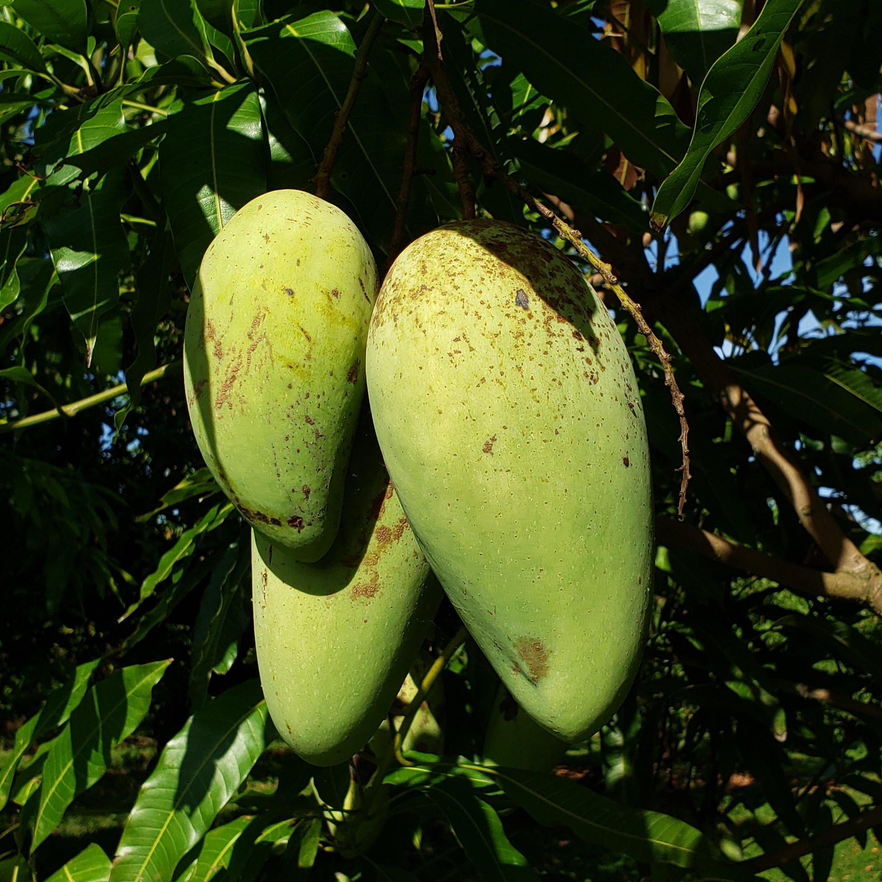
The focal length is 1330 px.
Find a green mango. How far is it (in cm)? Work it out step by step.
Location: (518, 459)
Opposite edges: (455, 223), (593, 731)
Apparent size = sqrt((593 - 455)**2 + (731 - 223)**2) = 526 px
Physical size ~ 14.0 cm
Distance = focal length * physical size / apparent size = 1330 * 14.0 / 526 = 35.4 cm
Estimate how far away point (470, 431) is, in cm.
34.5
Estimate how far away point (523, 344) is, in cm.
35.1
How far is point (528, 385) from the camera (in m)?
0.347
